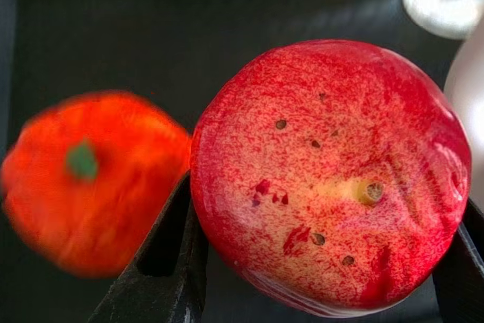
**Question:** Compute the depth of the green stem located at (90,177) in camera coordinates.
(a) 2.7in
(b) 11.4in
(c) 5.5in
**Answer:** (c)

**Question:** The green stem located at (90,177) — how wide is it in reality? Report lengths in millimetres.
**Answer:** 12mm.

